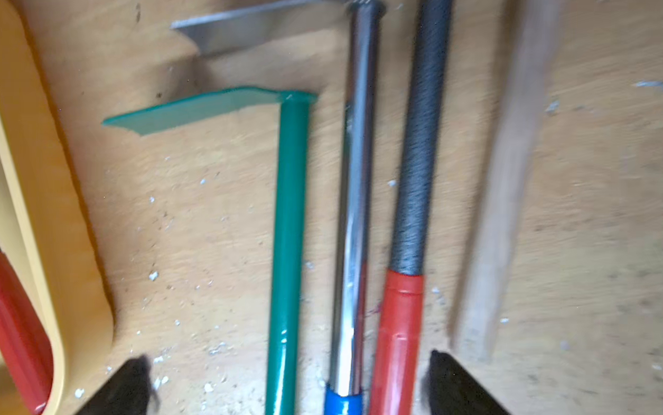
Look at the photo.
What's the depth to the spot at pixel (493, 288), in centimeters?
23.7

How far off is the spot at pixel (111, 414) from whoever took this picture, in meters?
0.076

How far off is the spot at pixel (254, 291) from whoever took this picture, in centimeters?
26.8

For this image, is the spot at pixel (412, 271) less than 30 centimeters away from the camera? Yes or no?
Yes.

